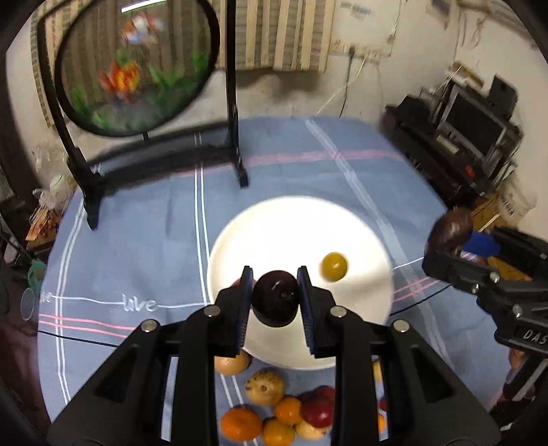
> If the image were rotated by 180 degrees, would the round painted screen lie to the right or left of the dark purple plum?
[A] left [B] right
B
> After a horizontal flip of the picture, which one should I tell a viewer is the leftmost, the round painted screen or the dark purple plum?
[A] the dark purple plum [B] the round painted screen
A
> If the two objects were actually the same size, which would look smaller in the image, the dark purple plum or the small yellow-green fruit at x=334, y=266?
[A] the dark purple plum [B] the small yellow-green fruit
B
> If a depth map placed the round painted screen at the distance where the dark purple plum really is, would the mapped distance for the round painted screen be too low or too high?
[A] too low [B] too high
A
